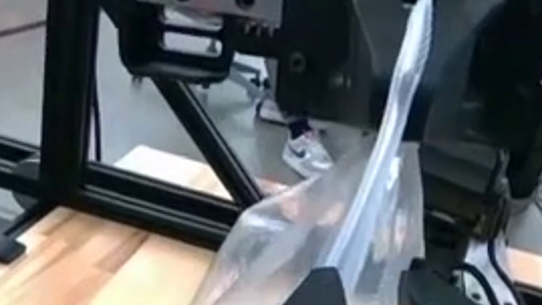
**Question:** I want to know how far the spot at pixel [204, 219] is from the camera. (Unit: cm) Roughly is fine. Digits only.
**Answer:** 65

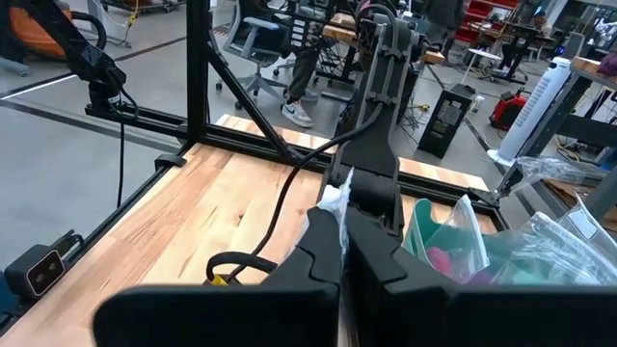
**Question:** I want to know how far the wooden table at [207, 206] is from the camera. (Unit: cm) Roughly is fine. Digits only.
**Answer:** 58

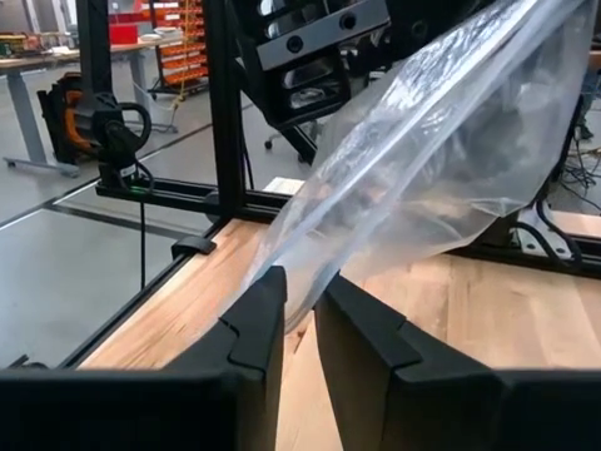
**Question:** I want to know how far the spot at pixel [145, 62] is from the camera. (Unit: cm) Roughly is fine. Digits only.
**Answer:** 370

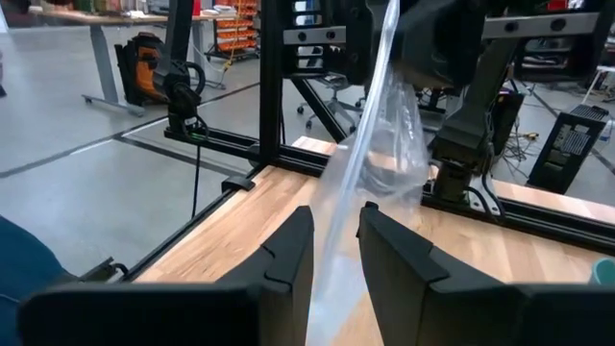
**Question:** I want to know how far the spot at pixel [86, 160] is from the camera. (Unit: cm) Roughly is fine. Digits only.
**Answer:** 200

